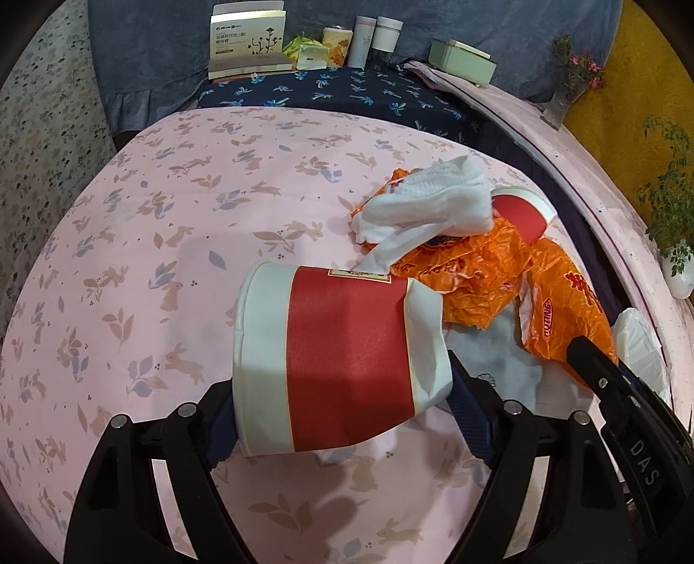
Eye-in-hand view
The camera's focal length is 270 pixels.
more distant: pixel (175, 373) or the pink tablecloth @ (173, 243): The pink tablecloth @ (173, 243)
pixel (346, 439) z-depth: 9cm
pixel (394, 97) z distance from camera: 51cm
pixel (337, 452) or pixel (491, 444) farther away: Pixel (337, 452)
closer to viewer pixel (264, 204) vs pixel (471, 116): Pixel (264, 204)
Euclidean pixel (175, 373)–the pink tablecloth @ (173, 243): 10cm
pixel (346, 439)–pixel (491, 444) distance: 5cm
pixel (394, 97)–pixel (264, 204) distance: 51cm
